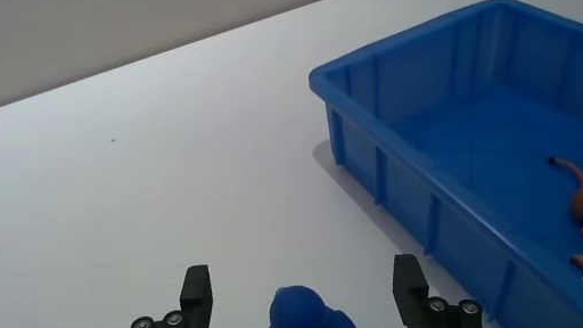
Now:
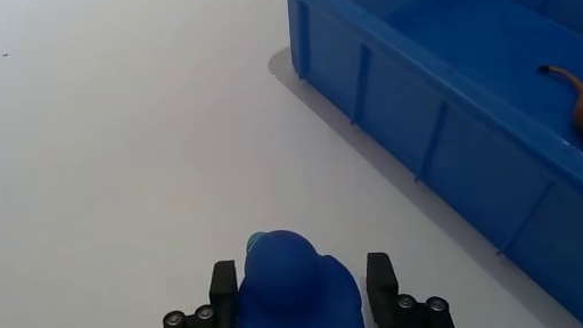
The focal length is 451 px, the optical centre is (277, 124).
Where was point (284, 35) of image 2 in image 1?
[325, 131]
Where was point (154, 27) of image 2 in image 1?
[225, 119]
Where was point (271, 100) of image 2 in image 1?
[313, 183]
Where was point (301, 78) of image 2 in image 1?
[338, 164]
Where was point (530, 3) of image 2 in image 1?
[545, 101]
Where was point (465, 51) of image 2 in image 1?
[481, 144]
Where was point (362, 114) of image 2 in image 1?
[384, 197]
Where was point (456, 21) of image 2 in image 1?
[476, 116]
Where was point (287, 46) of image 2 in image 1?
[328, 139]
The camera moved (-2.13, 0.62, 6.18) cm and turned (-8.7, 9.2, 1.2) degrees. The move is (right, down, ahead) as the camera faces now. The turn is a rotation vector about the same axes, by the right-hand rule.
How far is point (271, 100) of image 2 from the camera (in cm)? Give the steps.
In image 1: (313, 183)
Lens distortion: small
Without the rotation = (313, 183) rotated by (8.7, -9.2, -1.2) degrees = (241, 114)
Parallax in x = 241 - 271 = -30 px
Pixels from centre = 241 - 277 = -36 px
Depth = (focal length × move right - pixels from centre × move ahead) / parallax = (451 × (-2.13) - (-36) × 6.18) / (-30) = (-960.63 - (-222.48)) / (-30) = -738.15 / (-30) = 24.6 cm
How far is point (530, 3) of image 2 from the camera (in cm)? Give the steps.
In image 1: (545, 101)
Lens distortion: small
Without the rotation = (545, 101) rotated by (8.7, -9.2, -1.2) degrees = (458, 31)
Parallax in x = 458 - 530 = -72 px
Pixels from centre = 458 - 277 = 181 px
Depth = (focal length × move right - pixels from centre × move ahead) / parallax = (451 × (-2.13) - 181 × 6.18) / (-72) = (-960.63 - 1118.58) / (-72) = -2079.21 / (-72) = 28.9 cm
